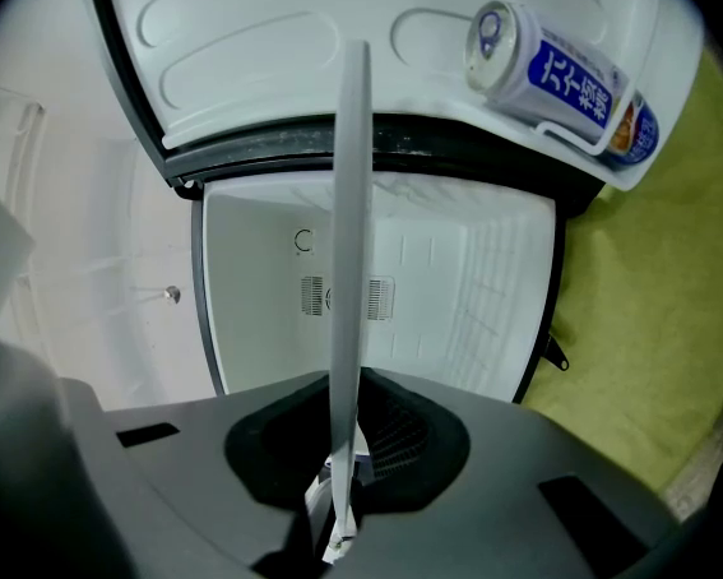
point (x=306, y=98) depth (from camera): 8.5 cm
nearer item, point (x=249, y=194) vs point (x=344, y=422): Point (x=344, y=422)
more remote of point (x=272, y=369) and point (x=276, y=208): Point (x=272, y=369)
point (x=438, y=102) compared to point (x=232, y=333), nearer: Point (x=438, y=102)
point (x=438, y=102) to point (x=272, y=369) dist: 47.2 cm
